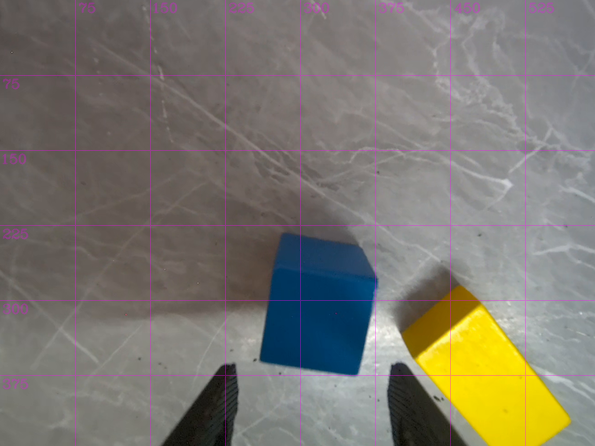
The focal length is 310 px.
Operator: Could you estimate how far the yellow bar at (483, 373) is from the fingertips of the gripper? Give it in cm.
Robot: 6.3
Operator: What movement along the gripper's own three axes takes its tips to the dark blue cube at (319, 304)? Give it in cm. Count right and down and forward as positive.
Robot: +0.2, -2.5, +0.5
